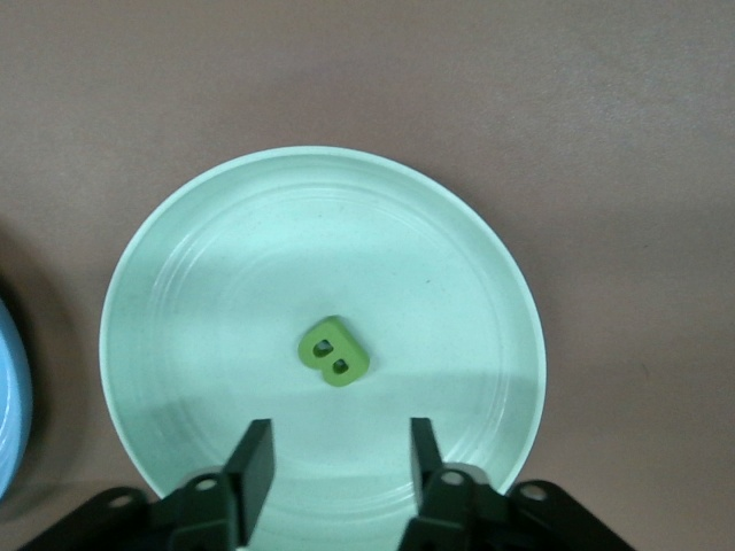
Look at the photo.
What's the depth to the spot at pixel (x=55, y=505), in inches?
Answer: 9.9 inches
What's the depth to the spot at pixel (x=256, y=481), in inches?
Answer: 5.3 inches
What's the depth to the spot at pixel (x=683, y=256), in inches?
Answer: 7.8 inches
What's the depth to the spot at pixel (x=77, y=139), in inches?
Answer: 8.4 inches
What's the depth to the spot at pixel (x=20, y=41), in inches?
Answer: 8.2 inches
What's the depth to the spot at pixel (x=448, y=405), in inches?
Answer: 8.4 inches
